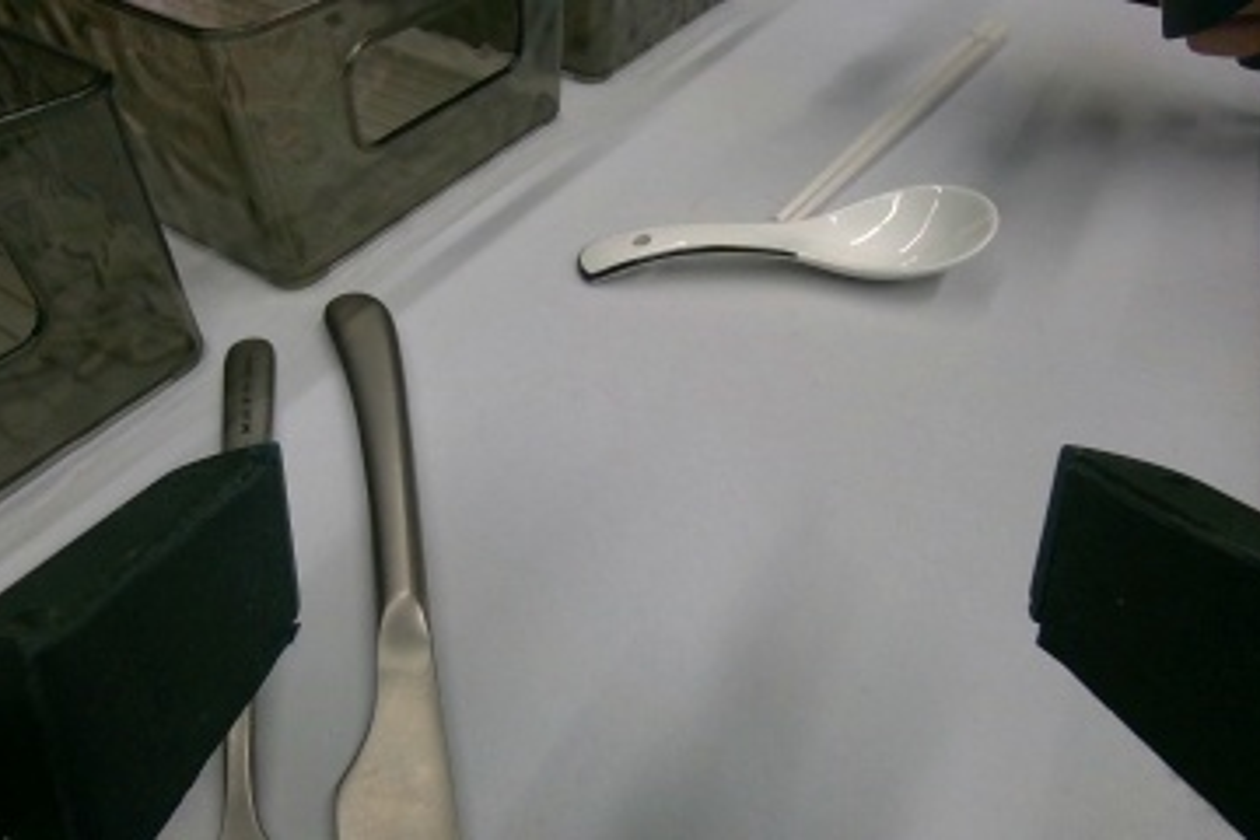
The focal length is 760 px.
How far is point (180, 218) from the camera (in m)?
0.240
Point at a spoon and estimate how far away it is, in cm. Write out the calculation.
Location: (897, 236)
Opposite edges: (613, 236), (991, 231)
Span in pixels = sqrt((991 - 613)**2 + (236 - 231)**2) = 378 px
Physical span ~ 12.1 cm
Distance = focal length * physical span / span in pixels = 760 * 12.1 / 378 = 24.3 cm
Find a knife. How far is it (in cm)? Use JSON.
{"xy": [397, 799], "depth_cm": 14.1}
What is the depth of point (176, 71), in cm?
19.4
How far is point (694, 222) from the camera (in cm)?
27.1
